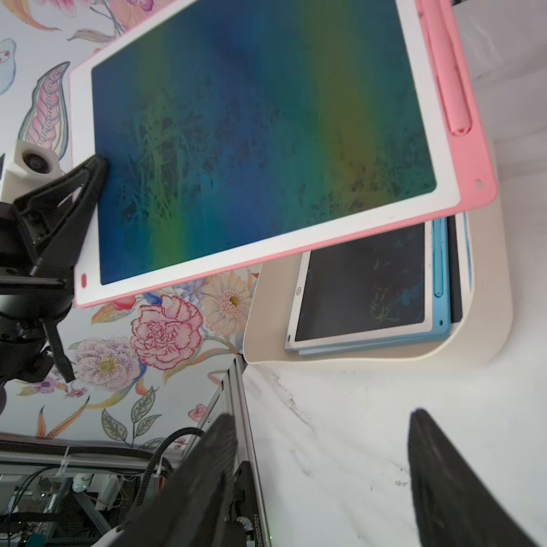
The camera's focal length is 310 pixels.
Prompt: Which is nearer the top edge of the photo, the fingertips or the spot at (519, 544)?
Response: The fingertips

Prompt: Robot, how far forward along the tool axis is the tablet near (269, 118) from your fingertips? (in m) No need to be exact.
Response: Approx. 0.13m

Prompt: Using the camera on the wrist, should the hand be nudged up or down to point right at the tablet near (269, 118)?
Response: Up

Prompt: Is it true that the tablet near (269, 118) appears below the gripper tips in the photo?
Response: No

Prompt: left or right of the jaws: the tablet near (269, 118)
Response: Left

